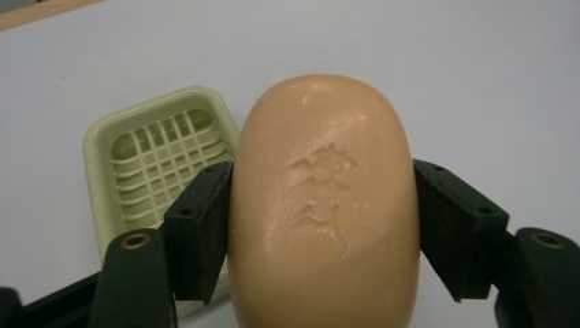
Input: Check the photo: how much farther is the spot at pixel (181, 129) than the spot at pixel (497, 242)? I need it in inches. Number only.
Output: 5.0
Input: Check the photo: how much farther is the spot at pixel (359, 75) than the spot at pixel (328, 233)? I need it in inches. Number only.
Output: 6.6
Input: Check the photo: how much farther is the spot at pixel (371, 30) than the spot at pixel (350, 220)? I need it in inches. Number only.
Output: 7.6
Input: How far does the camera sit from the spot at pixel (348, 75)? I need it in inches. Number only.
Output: 9.3
